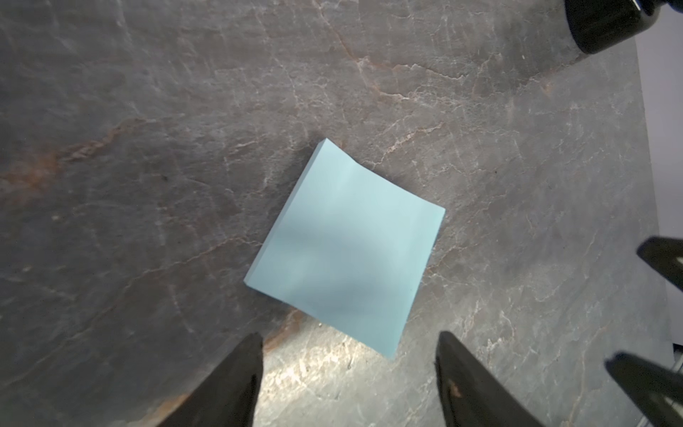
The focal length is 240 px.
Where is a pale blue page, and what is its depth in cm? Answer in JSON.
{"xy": [342, 258], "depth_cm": 12.7}
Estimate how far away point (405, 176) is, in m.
0.161
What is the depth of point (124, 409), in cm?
9.3
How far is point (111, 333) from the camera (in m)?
0.093
